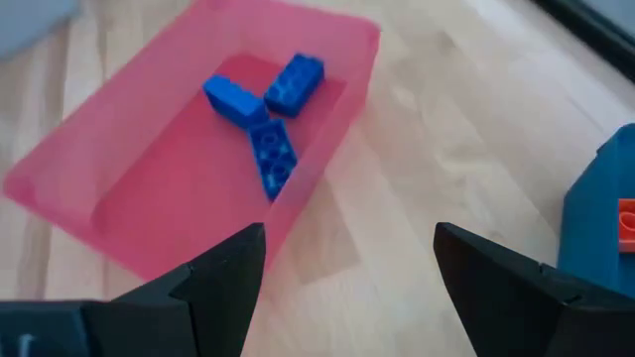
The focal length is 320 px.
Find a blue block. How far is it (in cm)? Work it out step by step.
Location: (296, 82)
Endpoints: (280, 74), (310, 95)
Size in pixels = sqrt((310 - 280)**2 + (95 - 74)**2) = 37 px
Actual size ~ 3.5 cm
Distance = focal length * actual size / size in pixels = 320 * 3.5 / 37 = 30.3 cm
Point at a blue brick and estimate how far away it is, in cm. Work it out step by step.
Location: (276, 160)
Endpoints: (258, 164), (294, 153)
Size in pixels = sqrt((294 - 258)**2 + (164 - 153)**2) = 38 px
Actual size ~ 3.0 cm
Distance = focal length * actual size / size in pixels = 320 * 3.0 / 38 = 25.3 cm
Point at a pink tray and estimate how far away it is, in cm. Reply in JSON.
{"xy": [137, 177], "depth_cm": 28.6}
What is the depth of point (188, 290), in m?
0.062
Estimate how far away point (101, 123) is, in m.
0.258
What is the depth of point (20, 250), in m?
0.259
